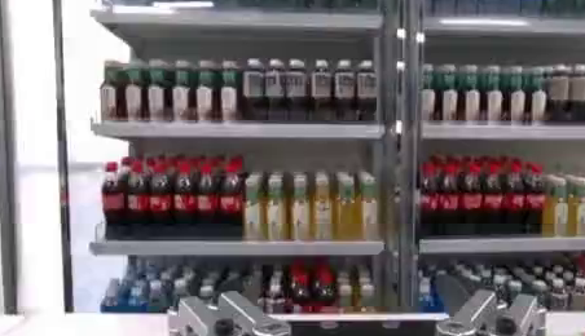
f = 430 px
The surface at 570,39 is how far from the camera? (in feet) A rough figure will do. 5
is the surface at 33,79 nearer to camera compared to the surface at 162,273
Yes or no? No.
What's the depth of the surface at 205,172 in this frame? (in feet) A rough figure will do. 4
Range to the surface at 216,83? (in feet) A rough figure will do. 4
Please report the distance between the lens and the surface at 316,69. (in feet) A rough figure will do. 4
distance from the surface at 216,83 to the surface at 570,39? (in feet) A rough figure will do. 4
How far do you reckon the surface at 479,136 is from the surface at 205,172? (in feet) A rough figure will do. 3
